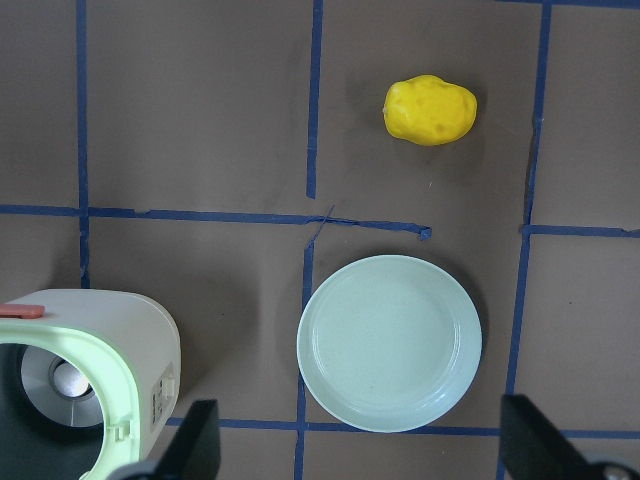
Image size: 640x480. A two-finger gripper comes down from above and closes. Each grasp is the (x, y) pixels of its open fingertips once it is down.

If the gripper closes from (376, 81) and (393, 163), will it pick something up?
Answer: No

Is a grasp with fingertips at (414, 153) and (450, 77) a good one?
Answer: Yes

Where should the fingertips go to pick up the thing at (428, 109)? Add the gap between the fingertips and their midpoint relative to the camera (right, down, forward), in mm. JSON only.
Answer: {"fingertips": [[411, 153], [441, 71]], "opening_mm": 86, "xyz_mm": [106, -129, 473]}

